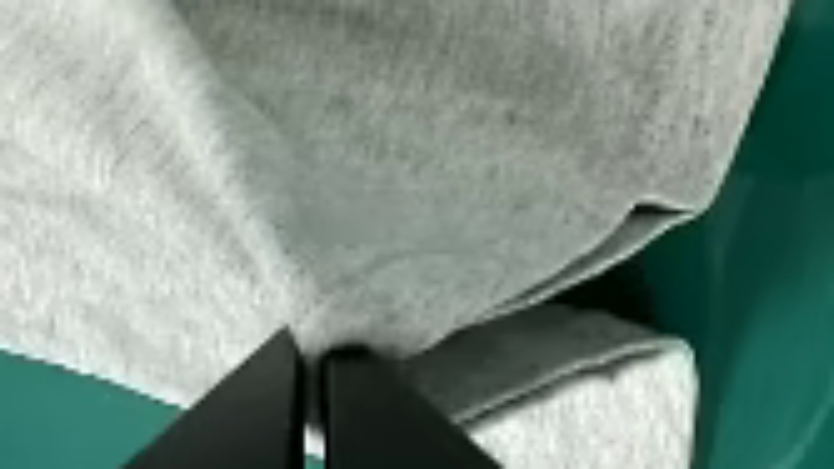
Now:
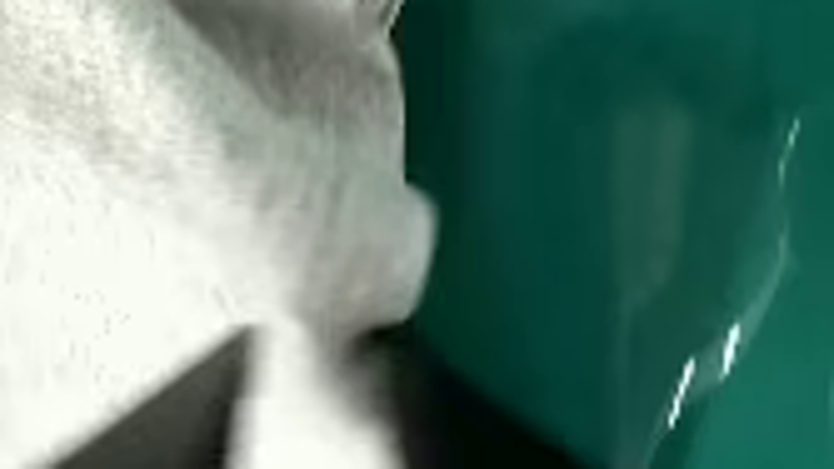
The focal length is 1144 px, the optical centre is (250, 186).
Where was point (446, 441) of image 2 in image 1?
on the gripper
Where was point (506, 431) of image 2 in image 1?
on the gripper
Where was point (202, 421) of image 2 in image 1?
on the gripper
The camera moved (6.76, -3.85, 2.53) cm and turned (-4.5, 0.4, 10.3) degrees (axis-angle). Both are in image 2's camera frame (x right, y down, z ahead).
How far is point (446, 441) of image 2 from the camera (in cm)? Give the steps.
Match in image 1: it moves with the camera, so can't triangulate
Depth by eye: about 12.4 cm
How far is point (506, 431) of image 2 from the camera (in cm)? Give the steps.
Match in image 1: it moves with the camera, so can't triangulate
Depth by eye: about 12.4 cm
